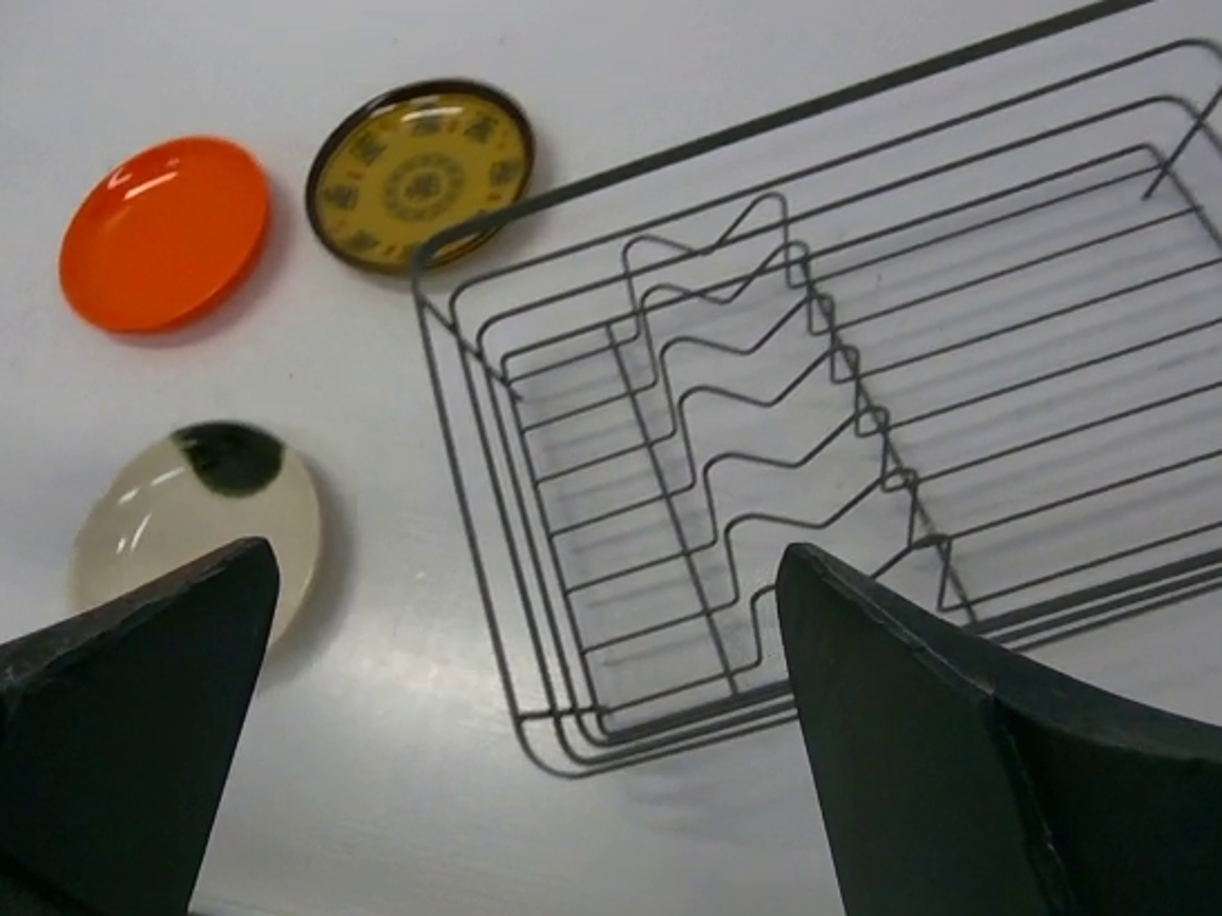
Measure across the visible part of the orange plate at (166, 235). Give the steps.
Real size: about 15.1 cm
Opposite edges: (78, 313), (253, 160)
Apparent size = sqrt((253 - 78)^2 + (313 - 160)^2) = 232 px
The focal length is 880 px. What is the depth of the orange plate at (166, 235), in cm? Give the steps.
Depth = focal length * real size / apparent size = 880 * 15.1 / 232 = 57.3 cm
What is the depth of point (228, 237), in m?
0.569
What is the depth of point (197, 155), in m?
0.597
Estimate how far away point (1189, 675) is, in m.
0.376
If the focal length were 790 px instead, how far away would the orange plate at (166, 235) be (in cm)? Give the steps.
Depth = focal length * real size / apparent size = 790 * 15.1 / 232 = 51.4 cm
